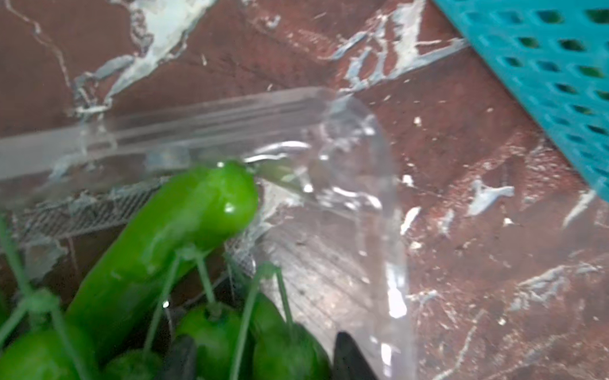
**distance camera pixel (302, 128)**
About 132 mm

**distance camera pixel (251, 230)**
About 131 mm

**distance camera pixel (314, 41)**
About 127 mm

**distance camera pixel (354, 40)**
About 133 mm

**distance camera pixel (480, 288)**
About 181 mm

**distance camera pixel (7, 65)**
About 92 mm

